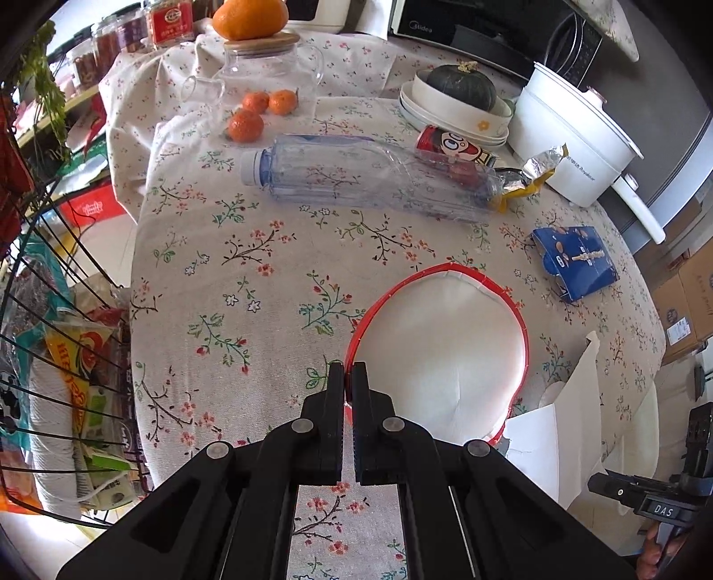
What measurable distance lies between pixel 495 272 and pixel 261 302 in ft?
0.686

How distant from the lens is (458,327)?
0.133 m

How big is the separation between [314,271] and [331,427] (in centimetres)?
14.0

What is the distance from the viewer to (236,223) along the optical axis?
21.3cm

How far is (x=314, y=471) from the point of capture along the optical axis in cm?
6.4

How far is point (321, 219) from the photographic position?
8.95 inches

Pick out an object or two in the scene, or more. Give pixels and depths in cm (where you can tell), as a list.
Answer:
- squash (462,83): 24.9 cm
- glass pitcher (268,76)
- red can (455,145): 24.6 cm
- white cooker (575,147)
- blue snack box (575,263): 22.6 cm
- empty plastic bottle (370,179): 20.9 cm

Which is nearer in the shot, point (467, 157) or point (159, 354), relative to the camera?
point (159, 354)

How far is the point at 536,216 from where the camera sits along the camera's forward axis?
0.945ft

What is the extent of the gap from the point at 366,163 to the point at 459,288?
5.12 inches

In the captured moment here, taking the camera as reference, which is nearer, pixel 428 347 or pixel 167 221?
pixel 428 347

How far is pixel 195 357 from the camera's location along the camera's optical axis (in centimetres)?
16.1

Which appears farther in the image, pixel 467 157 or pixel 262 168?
pixel 467 157

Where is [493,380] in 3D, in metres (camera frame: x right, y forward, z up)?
(0.078, 0.130, -0.043)

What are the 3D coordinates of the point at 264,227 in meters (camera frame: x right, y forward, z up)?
(-0.070, 0.215, 0.061)

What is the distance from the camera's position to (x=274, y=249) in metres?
0.207

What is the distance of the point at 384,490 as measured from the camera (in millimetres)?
142

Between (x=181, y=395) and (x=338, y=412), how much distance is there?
125 millimetres
